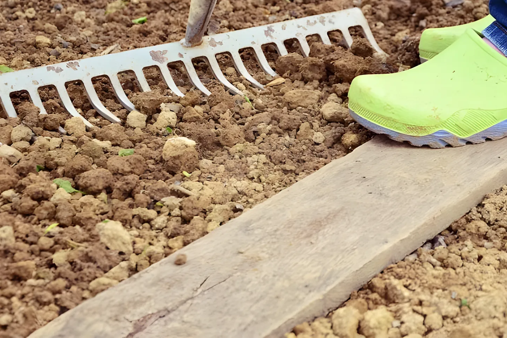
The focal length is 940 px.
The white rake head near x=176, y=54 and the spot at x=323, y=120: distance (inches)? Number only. 6.8
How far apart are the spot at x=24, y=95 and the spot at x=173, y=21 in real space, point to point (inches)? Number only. 7.9
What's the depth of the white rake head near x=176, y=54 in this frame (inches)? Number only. 38.9
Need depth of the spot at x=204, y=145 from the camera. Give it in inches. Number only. 35.9
